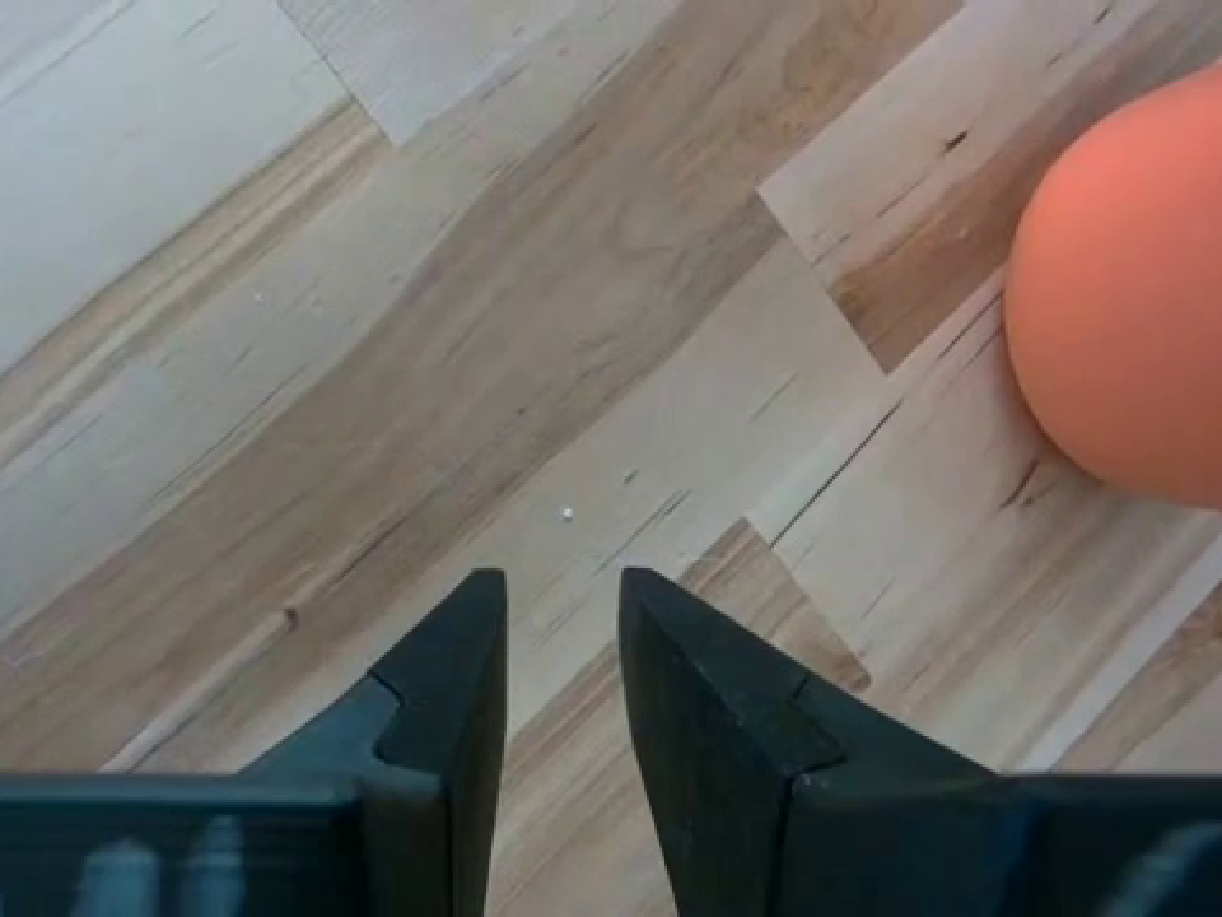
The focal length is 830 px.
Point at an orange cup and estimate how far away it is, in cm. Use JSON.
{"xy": [1149, 332], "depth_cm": 12.4}
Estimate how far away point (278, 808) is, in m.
0.035
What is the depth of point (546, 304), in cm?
14.2
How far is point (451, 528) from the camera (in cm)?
14.0
